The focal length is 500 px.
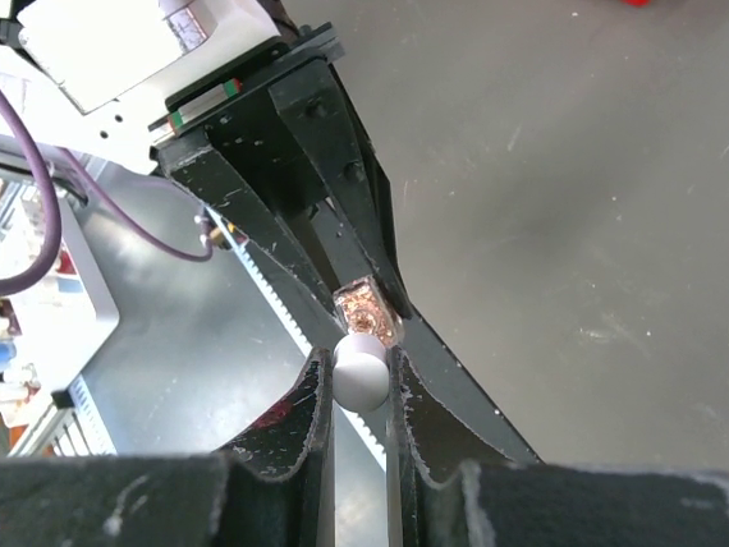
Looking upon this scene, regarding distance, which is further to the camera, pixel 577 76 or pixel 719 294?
pixel 577 76

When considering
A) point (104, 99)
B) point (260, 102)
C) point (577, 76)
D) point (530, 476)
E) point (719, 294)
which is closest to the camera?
point (530, 476)

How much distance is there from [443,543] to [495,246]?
41.8 cm

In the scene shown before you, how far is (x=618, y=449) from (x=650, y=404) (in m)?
0.04

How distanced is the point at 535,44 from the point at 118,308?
2.080ft

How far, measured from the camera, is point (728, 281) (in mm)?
357

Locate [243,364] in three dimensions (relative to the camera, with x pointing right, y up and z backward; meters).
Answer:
(-0.142, -0.108, -0.592)

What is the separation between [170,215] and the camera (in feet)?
2.26

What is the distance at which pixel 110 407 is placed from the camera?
2.353 feet

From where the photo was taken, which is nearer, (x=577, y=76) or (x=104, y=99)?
(x=104, y=99)

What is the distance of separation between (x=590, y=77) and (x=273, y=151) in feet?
1.09

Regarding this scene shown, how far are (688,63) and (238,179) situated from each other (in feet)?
1.25

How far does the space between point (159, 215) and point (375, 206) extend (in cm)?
55.8

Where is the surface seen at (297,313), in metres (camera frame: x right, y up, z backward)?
(-0.073, -0.045, -0.554)

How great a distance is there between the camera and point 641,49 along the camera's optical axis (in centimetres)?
40.4

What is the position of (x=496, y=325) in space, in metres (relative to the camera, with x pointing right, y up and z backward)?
(0.119, -0.047, -0.444)

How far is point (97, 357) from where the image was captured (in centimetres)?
74.4

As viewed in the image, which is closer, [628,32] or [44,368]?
[628,32]

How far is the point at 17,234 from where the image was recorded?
77.3 centimetres

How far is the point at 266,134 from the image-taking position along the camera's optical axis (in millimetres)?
202

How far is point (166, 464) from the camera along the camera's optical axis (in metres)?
0.04

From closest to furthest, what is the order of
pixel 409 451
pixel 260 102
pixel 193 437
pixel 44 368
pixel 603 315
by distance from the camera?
1. pixel 409 451
2. pixel 260 102
3. pixel 603 315
4. pixel 193 437
5. pixel 44 368

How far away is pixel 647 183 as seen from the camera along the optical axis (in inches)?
15.43
